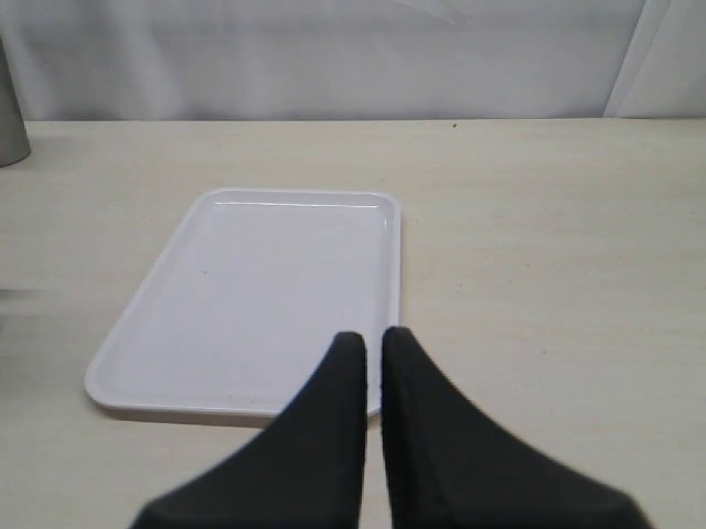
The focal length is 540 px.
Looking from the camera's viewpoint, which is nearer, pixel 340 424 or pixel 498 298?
pixel 340 424

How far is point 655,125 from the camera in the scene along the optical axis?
73.0cm

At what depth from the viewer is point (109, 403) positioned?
1.130 ft

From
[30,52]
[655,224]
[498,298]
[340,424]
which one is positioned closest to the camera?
[340,424]

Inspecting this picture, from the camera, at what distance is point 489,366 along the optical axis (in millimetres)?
377

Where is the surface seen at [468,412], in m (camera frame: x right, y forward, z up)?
(0.017, 0.080, -0.025)

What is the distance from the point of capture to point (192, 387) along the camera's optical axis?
14.24 inches

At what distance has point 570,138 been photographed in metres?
0.696

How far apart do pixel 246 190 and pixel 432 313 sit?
25.3cm

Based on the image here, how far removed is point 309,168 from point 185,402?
35.1 centimetres

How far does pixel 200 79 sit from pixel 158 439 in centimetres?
52.1

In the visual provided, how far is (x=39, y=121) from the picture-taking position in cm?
76.0

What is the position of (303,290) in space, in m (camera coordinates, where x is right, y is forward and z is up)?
(-0.039, 0.445, -0.039)

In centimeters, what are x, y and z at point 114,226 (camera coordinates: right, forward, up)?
(-23.0, 53.1, 1.6)

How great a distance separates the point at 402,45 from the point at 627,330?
442 millimetres

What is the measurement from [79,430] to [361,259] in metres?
0.248

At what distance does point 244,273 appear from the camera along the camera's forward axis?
46.5 cm

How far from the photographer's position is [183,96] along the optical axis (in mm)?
740

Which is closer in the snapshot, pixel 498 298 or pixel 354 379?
pixel 354 379

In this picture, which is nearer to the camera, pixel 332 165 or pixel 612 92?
pixel 332 165

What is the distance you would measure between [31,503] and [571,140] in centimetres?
66.0

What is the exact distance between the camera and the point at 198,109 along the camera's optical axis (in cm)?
75.2

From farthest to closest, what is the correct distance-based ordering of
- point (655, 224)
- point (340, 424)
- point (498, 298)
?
point (655, 224) > point (498, 298) > point (340, 424)
